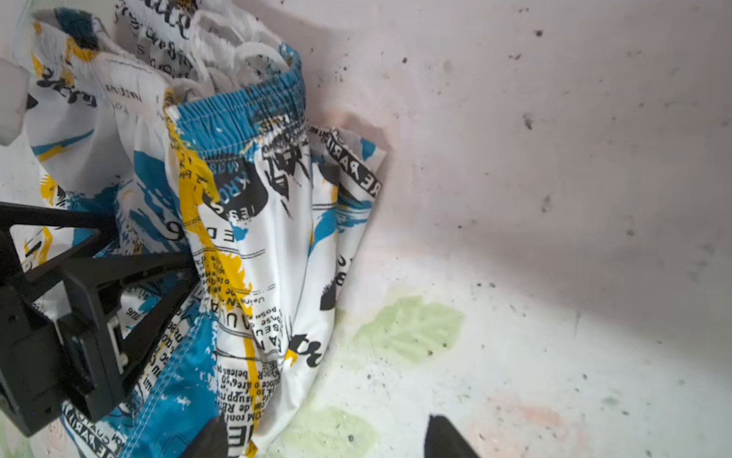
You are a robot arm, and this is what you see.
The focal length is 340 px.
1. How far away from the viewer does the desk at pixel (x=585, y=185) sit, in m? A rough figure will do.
Approximately 0.13 m
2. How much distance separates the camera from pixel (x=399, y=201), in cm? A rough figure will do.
Approximately 16 cm
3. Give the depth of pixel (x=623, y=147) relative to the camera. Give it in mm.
Approximately 131 mm
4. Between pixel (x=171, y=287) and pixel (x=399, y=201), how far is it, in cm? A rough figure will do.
Approximately 13 cm
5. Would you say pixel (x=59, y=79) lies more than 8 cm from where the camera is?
Yes
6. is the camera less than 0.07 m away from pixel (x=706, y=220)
No
